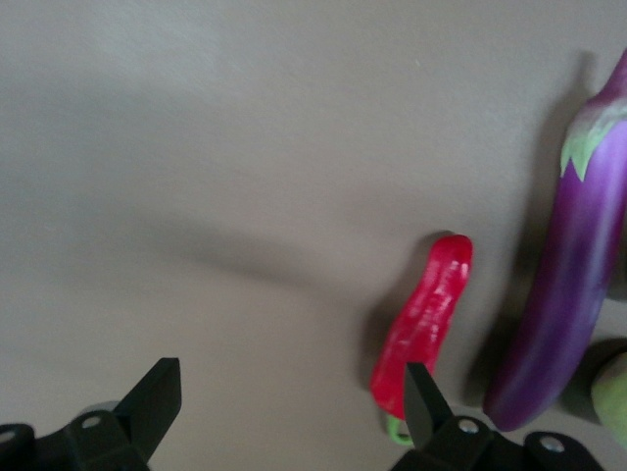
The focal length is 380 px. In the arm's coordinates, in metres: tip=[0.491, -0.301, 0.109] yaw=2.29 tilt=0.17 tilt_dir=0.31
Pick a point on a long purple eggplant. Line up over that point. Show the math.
Long purple eggplant: pixel (569, 288)
Spot straight below the gripper: (313, 286)
Error right in the image ~ 0.159 m
Error up in the image ~ 0.012 m
Image right, in the arm's axes = (cos(yaw), sin(yaw)) = (cos(2.29), sin(2.29)) = (-0.659, 0.752)
Image up, in the arm's axes = (-sin(yaw), cos(yaw)) = (-0.752, -0.659)
Move = error right * image right + error up * image up = 0.159 * (-0.659, 0.752) + 0.012 * (-0.752, -0.659) = (-0.114, 0.112) m
New position = tip + move = (0.491, -0.301) + (-0.114, 0.112) = (0.377, -0.189) m
Distance to move = sqrt((-0.114)**2 + 0.112**2) = 0.160 m
Lined up to begin with (within 0.02 m)? 0.160 >= 0.02, so no
